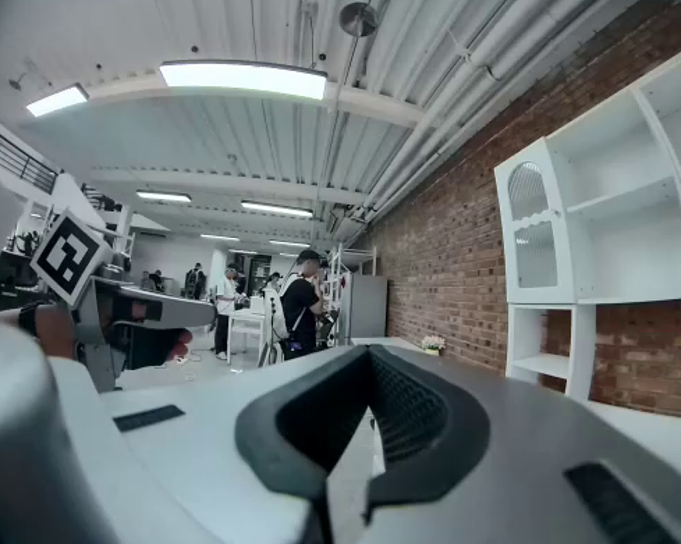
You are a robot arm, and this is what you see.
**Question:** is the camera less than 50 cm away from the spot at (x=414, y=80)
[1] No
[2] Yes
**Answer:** 1

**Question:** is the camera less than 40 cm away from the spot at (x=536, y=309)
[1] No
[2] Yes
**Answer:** 1

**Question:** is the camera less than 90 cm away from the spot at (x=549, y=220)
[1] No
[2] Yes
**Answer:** 2

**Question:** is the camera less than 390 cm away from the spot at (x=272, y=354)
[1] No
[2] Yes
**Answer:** 2

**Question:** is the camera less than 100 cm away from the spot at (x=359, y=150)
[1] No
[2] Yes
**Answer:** 1

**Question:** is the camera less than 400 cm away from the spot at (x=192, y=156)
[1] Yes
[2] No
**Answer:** 1

